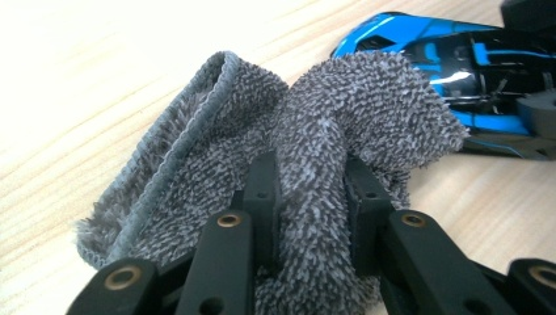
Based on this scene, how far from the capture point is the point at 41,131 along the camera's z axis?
0.140m

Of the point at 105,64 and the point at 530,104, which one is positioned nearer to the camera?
the point at 530,104

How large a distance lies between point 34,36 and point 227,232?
0.186 m

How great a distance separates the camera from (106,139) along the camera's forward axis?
139 millimetres

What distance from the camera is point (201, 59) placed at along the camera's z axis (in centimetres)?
15.9

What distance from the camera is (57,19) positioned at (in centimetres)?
16.8

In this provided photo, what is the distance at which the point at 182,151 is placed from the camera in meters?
0.094

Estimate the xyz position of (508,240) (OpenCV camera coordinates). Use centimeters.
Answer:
(10.1, 3.7, 12.4)

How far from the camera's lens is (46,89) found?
0.489ft

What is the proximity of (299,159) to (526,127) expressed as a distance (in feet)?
0.356

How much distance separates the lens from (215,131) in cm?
9.6

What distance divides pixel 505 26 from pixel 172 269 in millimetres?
175

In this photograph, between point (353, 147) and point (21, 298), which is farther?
point (21, 298)

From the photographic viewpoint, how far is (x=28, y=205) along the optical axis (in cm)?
12.6

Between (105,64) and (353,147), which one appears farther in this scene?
(105,64)

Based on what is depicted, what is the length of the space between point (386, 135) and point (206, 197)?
0.195 feet

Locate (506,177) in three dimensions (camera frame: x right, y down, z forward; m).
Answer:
(0.110, 0.010, 0.135)
